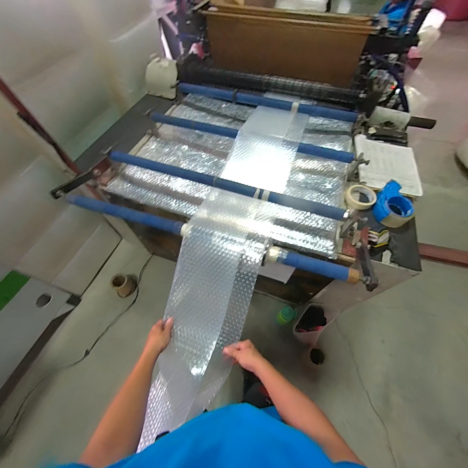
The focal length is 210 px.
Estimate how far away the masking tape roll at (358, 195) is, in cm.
75.1
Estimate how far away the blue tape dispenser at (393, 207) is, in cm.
71.5
